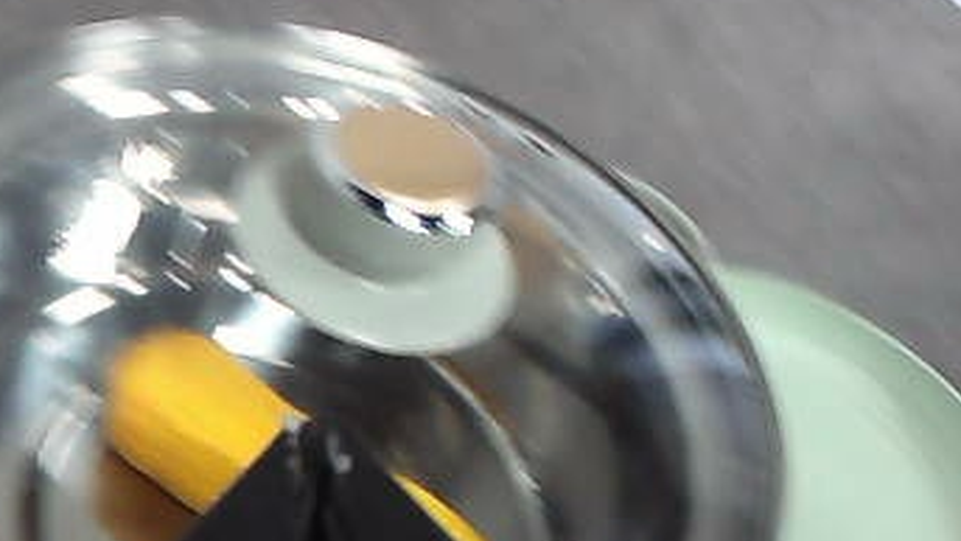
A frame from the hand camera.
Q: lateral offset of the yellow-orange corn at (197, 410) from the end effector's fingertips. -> The left-right offset of the yellow-orange corn at (197, 410) with respect to the end effector is 0.032 meters left.
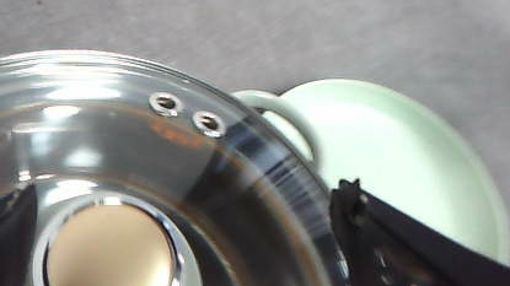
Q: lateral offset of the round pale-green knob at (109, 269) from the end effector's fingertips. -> The left-right offset of the round pale-green knob at (109, 269) with respect to the end effector is 0.023 meters left.
